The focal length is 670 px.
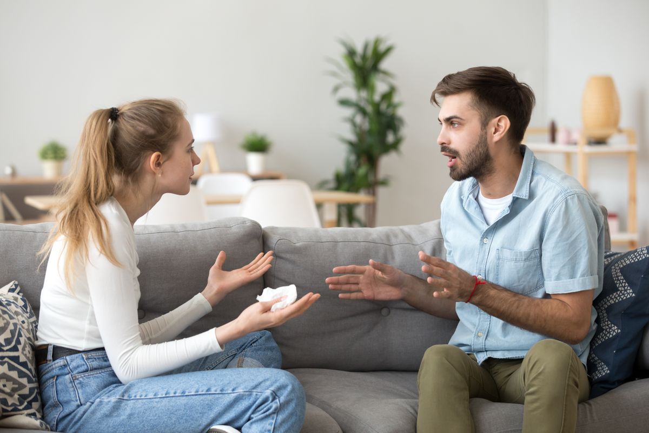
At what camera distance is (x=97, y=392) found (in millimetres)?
1539

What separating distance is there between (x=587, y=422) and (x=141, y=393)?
1.08 meters

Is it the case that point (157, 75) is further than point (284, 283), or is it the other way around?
point (157, 75)

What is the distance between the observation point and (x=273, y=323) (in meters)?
1.50

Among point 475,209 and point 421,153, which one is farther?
point 421,153

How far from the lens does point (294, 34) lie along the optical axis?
623 cm

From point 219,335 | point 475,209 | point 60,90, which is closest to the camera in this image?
point 219,335

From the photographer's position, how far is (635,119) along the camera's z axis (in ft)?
17.0

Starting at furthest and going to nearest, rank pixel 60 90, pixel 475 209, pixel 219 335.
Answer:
pixel 60 90, pixel 475 209, pixel 219 335

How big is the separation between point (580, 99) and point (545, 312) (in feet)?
15.1

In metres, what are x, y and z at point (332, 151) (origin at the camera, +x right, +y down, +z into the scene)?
(0.08, -0.63, 6.48)

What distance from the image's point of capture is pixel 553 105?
638 cm

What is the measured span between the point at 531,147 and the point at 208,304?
4234 mm

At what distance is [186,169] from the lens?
170cm

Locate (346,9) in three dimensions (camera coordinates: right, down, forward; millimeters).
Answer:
(206, -1947, 6340)

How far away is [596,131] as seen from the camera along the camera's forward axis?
16.0ft

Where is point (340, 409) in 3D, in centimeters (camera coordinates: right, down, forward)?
(4, 50, 176)

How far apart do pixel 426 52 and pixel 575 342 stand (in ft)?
17.1

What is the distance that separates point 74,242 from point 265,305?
0.45 m

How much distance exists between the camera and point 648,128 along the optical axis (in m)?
5.05

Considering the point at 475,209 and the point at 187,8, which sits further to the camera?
the point at 187,8

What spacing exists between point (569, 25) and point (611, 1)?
64 cm

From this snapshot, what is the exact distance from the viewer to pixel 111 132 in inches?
64.2
